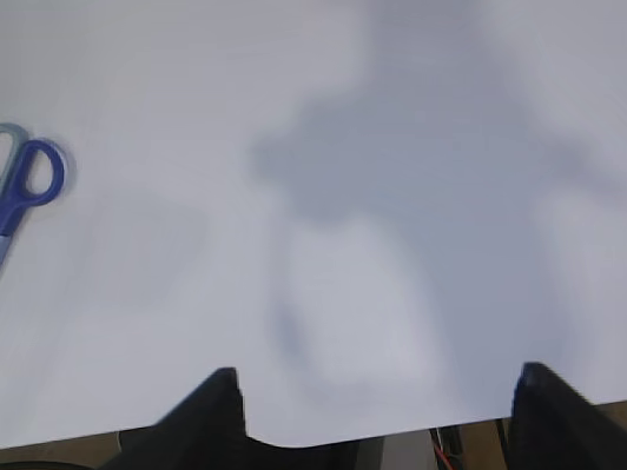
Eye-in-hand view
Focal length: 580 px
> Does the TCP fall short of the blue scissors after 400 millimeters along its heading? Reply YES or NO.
NO.
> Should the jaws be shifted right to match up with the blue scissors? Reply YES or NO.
NO.
